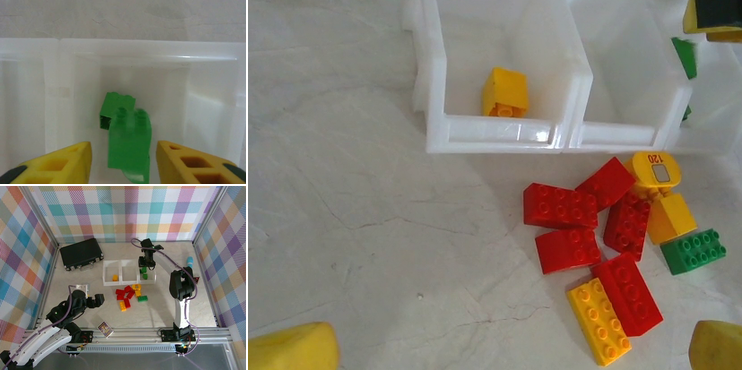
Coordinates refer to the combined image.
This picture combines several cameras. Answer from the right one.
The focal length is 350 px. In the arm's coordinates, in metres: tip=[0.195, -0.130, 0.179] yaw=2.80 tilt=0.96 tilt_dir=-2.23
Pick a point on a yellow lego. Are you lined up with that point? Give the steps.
Yellow lego: pixel (504, 91)
Going straight down, the gripper lands at: (409, 360)
Offset right in the image ≈ 0.050 m
Offset up in the image ≈ 0.213 m
Image right, in the arm's axes = (cos(yaw), sin(yaw)) = (cos(2.80), sin(2.80)) = (-0.942, 0.335)
Image up, in the arm's axes = (-sin(yaw), cos(yaw)) = (-0.335, -0.942)
Move = offset right × image right + offset up × image up = 0.050 × (-0.942, 0.335) + 0.213 × (-0.335, -0.942) = (-0.118, -0.184) m
New position = tip + move = (0.195, -0.130) + (-0.118, -0.184) = (0.077, -0.314) m
Distance to move = √((-0.118)² + (-0.184)²) = 0.219 m
Lined up (within 0.02 m)? 0.219 ≥ 0.02, so no
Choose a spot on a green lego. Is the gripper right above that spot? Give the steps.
Green lego: pixel (694, 250)
Going straight down, the gripper lands at: (409, 360)
Offset right in the image ≈ 0.257 m
Offset up in the image ≈ 0.100 m
Image right, in the arm's axes = (cos(yaw), sin(yaw)) = (cos(2.80), sin(2.80)) = (-0.942, 0.335)
Image up, in the arm's axes = (-sin(yaw), cos(yaw)) = (-0.335, -0.942)
Move = offset right × image right + offset up × image up = 0.257 × (-0.942, 0.335) + 0.100 × (-0.335, -0.942) = (-0.276, -0.008) m
New position = tip + move = (0.195, -0.130) + (-0.276, -0.008) = (-0.081, -0.138) m
Distance to move = √((-0.276)² + (-0.008)²) = 0.276 m
Lined up (within 0.02 m)? 0.276 ≥ 0.02, so no
